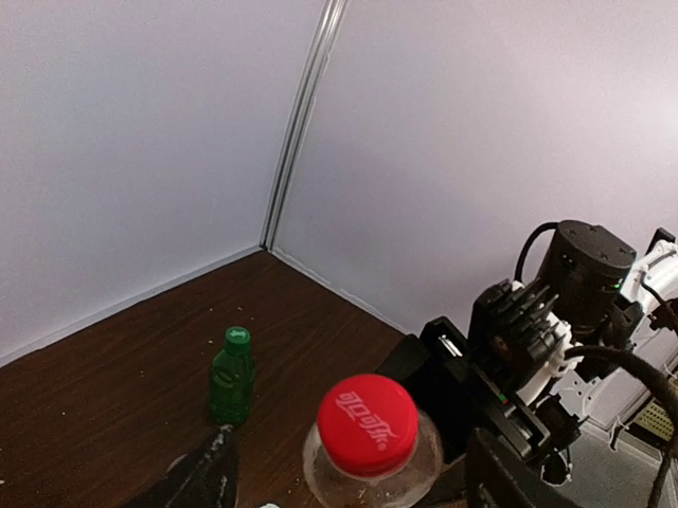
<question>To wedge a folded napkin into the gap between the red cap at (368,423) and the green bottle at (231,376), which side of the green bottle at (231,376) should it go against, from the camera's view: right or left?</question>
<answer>Right.</answer>
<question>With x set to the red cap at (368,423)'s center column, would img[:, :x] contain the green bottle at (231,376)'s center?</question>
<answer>Yes.</answer>
